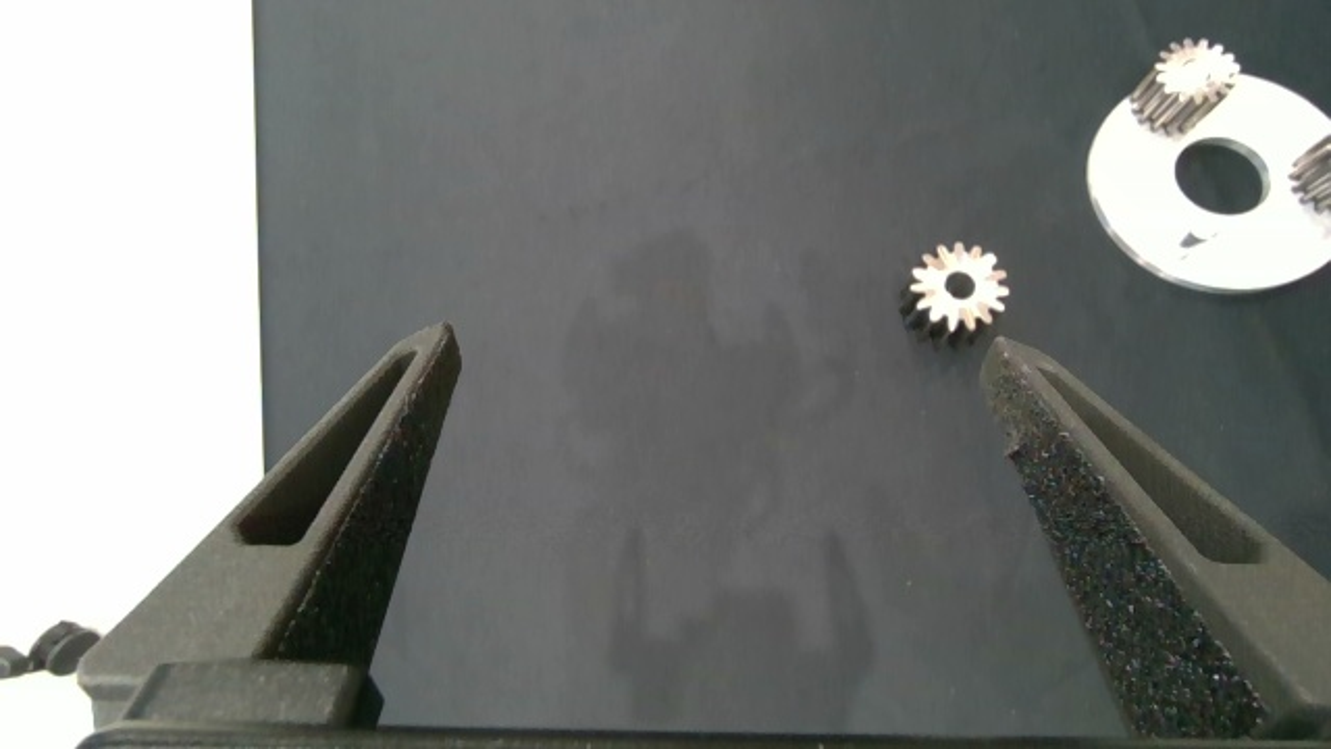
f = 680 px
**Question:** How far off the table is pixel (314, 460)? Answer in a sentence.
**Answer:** It's 29.4 cm up.

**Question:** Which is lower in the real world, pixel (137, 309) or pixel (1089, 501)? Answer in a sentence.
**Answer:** Pixel (137, 309) is lower.

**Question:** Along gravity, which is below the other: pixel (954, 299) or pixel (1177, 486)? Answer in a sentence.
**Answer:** It's pixel (954, 299).

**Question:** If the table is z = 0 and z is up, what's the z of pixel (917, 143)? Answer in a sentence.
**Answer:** Its height is 0.0 cm.

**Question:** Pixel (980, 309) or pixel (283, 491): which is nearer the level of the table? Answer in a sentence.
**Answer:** It's pixel (980, 309).

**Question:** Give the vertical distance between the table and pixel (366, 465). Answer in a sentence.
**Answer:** Its height is 29.5 cm.

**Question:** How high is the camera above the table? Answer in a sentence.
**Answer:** It's 37.8 cm up.

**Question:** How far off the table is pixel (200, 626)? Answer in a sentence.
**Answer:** Its height is 31.1 cm.

